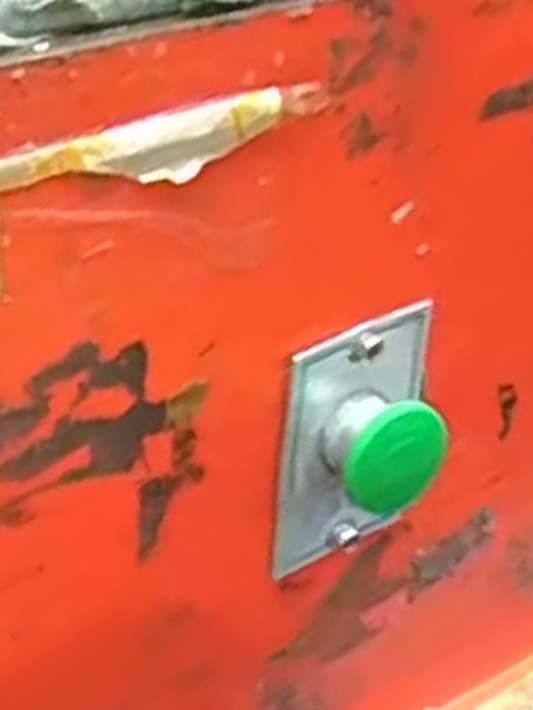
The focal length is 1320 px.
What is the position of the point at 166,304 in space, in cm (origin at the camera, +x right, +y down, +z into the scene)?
(-2.8, -1.4, 36.7)

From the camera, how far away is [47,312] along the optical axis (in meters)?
0.34

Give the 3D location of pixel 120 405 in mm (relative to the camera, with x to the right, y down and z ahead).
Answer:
(-41, 14, 372)

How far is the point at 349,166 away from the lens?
38.6 centimetres

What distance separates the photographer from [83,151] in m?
0.32

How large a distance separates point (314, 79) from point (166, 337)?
82 mm

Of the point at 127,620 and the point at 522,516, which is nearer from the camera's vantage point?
the point at 127,620

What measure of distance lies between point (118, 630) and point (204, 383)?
0.09 meters

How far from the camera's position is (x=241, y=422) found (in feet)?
1.34

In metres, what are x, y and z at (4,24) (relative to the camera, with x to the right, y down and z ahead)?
(-0.060, -0.077, 0.301)

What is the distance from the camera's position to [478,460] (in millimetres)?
510

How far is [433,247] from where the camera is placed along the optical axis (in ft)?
1.41

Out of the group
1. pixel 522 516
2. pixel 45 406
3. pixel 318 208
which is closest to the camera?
pixel 45 406

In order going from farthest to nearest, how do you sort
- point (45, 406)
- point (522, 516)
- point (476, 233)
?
point (522, 516), point (476, 233), point (45, 406)

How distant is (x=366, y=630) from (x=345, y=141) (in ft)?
0.70

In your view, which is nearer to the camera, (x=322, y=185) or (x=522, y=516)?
(x=322, y=185)

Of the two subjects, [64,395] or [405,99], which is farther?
[405,99]

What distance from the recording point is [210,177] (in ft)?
1.16

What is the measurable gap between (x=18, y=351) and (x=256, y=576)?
0.15 metres

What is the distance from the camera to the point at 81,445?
370 mm

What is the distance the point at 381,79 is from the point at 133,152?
8.6 centimetres

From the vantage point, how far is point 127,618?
1.358ft

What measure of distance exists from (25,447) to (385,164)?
13.6 cm
